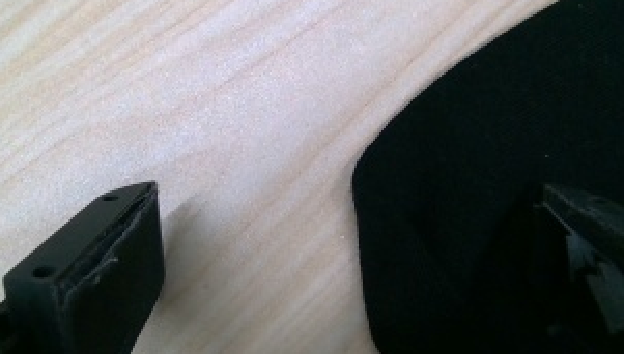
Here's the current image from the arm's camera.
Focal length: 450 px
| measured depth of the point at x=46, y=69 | 11.2 centimetres |
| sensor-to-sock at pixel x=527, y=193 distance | 9.3 centimetres |
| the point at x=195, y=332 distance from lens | 10.1 centimetres |
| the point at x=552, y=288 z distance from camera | 8.5 centimetres |
